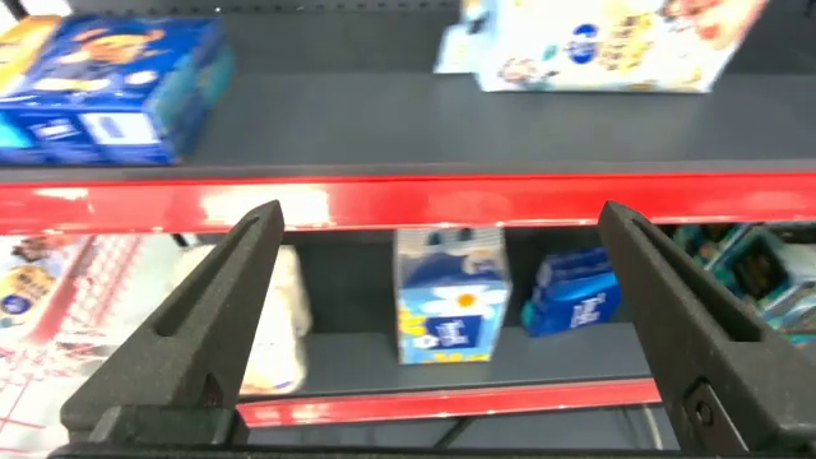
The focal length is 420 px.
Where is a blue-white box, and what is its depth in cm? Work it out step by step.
Position in the image: (449, 306)
Endpoints: (396, 297), (511, 292)
Size in pixels = √((511 - 396)² + (297 - 292)²) = 115 px
Physical size ≈ 13.9 cm
Distance = focal length · physical size / size in pixels = 420 · 13.9 / 115 = 50.8 cm
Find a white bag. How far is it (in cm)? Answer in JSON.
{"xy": [273, 320], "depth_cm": 50.3}
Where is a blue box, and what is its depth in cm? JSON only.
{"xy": [109, 83], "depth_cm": 27.3}
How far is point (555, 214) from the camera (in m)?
0.309
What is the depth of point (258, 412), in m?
0.607
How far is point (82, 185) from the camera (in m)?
0.281
